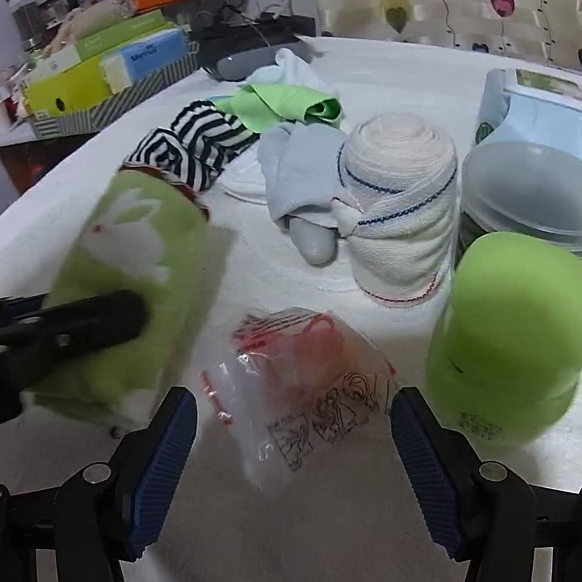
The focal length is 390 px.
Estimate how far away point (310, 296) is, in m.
0.183
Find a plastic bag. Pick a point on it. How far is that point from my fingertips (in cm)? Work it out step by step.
Where the fingertips would meet: at (292, 404), depth ≈ 12.9 cm
Plastic bag: at (291, 381), depth ≈ 11.9 cm
Ahead = object depth − fingertip depth = 11.9 − 12.9 = -1.0 cm
Right of the fingertips ≈ -0.1 cm
Down from the fingertips ≈ -1.0 cm
Total distance = √(ahead² + right² + down²) = √((-1.0)² + (-0.1)² + (-1.0)²) = 1.4 cm
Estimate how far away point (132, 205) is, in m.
0.149
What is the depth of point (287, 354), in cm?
12.0
